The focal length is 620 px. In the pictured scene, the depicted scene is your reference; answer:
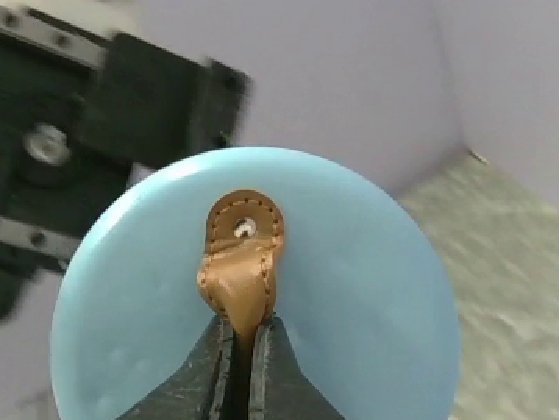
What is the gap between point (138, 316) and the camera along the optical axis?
0.15 m

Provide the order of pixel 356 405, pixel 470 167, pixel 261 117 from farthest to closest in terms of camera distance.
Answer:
pixel 470 167, pixel 261 117, pixel 356 405

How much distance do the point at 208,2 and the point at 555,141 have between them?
0.45 metres

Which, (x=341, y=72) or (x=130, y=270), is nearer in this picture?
(x=130, y=270)

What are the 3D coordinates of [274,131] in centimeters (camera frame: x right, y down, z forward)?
(-0.8, -10.6, 85.5)

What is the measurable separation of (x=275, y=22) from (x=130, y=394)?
2.303 ft

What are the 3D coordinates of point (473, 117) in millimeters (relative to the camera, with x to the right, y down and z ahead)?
(283, -133, 911)

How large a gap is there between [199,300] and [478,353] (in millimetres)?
587

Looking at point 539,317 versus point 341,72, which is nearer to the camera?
point 539,317

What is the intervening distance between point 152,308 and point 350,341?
50 mm

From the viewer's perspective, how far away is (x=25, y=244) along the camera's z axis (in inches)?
9.36

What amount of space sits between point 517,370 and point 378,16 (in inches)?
19.09

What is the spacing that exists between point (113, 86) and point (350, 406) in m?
0.16

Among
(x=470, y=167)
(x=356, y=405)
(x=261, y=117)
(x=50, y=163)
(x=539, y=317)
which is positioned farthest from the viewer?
(x=470, y=167)

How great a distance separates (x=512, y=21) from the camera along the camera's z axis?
708 mm

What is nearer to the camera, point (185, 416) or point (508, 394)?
point (185, 416)

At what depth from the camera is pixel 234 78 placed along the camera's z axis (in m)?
0.26

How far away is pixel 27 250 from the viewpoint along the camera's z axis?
0.785 ft

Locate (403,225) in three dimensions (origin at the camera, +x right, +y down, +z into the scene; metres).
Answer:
(0.032, 0.004, 0.157)

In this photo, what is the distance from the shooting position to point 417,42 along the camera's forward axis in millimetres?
875

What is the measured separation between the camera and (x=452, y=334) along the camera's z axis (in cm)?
15.6

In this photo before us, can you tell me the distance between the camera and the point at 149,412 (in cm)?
8.5

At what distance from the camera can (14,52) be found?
0.25 meters
